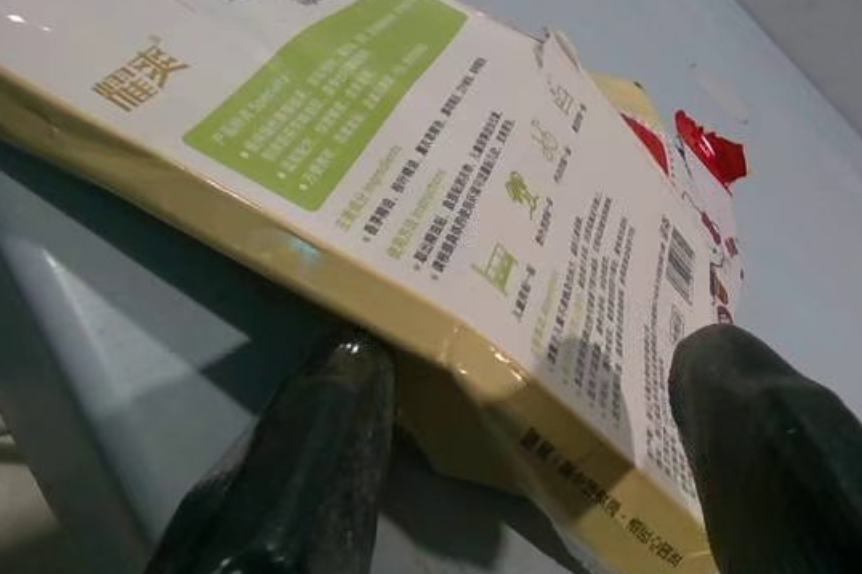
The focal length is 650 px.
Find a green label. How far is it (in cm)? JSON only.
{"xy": [298, 124], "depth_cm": 11.2}
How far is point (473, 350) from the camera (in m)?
0.10
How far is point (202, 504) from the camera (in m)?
0.06
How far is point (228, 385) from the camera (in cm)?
10.2
